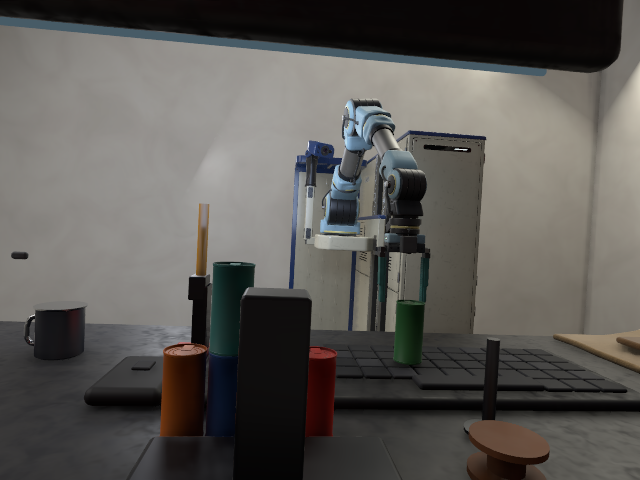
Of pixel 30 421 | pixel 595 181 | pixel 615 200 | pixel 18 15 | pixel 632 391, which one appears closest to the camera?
pixel 18 15

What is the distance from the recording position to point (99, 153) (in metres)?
2.809

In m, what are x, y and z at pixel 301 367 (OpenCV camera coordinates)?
(-0.018, 0.126, 0.405)

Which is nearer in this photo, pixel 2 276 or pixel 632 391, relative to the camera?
pixel 632 391

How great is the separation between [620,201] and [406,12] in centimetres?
323.7

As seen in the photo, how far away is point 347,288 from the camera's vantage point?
6.675 feet

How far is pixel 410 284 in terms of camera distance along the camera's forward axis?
1300 millimetres

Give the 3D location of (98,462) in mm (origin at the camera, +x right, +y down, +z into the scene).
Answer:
(-265, 267, 492)

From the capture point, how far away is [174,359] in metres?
0.533

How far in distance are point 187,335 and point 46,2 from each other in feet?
2.734

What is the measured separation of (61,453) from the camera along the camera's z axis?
0.506m

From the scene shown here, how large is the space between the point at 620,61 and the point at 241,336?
3.698m

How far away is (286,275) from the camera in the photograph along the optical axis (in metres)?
2.960

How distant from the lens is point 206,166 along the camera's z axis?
2.882 metres

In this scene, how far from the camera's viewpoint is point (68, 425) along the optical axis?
0.575m

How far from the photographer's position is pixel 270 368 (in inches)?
15.81

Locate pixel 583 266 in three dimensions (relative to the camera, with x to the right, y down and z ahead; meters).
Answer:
(2.045, 0.206, 3.185)

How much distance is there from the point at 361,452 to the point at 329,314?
5.026 ft

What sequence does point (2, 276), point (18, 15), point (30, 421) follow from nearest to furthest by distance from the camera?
point (18, 15) < point (30, 421) < point (2, 276)

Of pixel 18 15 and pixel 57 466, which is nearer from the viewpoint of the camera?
pixel 18 15

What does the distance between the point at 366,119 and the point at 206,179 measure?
206.4 cm

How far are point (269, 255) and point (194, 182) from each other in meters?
0.733
